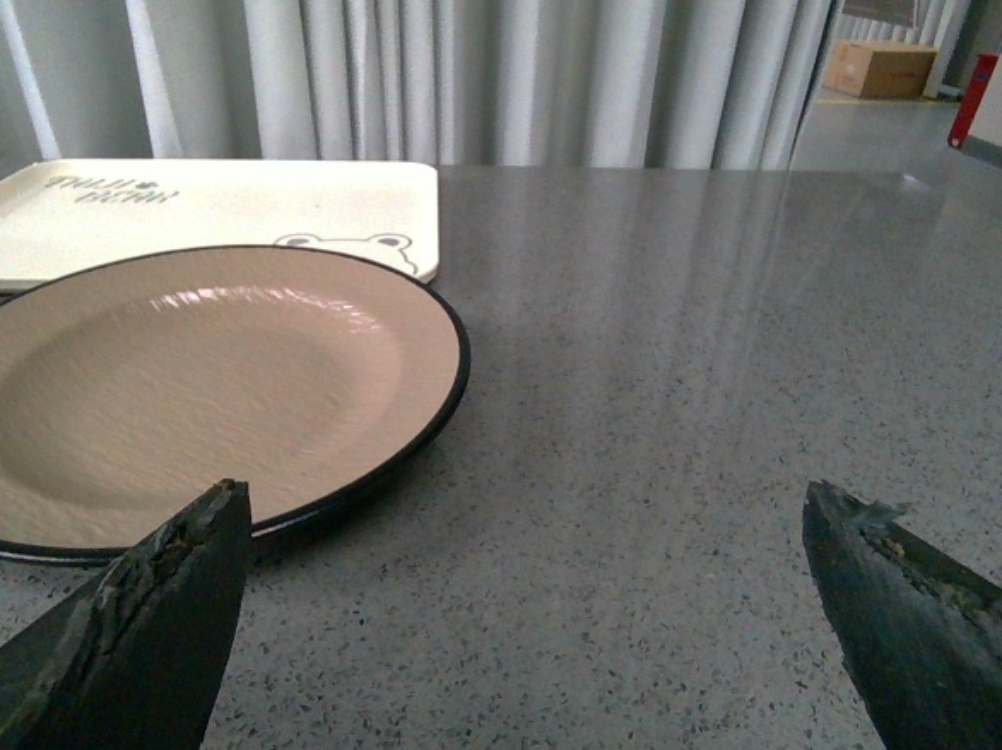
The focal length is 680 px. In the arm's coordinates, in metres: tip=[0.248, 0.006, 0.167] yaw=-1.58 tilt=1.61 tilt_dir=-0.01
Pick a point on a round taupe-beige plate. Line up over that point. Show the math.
Round taupe-beige plate: pixel (84, 409)
Going straight down, the gripper lands: below the picture
Gap right in the picture ≈ -0.172 m
Gap up in the picture ≈ 0.171 m
Picture right, in the arm's axes = (cos(yaw), sin(yaw)) = (cos(-1.58), sin(-1.58)) = (-0.009, -1.000)
Picture up, in the arm's axes = (-sin(yaw), cos(yaw)) = (1.000, -0.009)
Move = gap right × picture right + gap up × picture up = -0.172 × (-0.009, -1.000) + 0.171 × (1.000, -0.009) = (0.173, 0.170) m
Target = tip + move = (0.248, 0.006) + (0.173, 0.170) = (0.421, 0.176) m
Distance to move = √(0.173² + 0.170²) = 0.243 m
Lined up already (within 0.02 m)? 0.243 ≥ 0.02, so no
